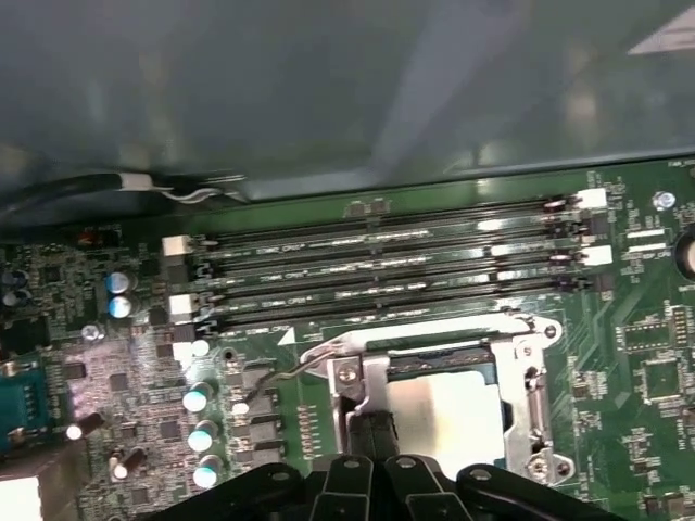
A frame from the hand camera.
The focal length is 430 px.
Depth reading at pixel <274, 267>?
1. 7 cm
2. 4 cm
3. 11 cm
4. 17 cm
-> 4
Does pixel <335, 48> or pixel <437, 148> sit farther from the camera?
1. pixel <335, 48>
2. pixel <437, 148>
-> 2
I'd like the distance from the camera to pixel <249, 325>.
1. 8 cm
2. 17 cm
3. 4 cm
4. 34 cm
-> 2
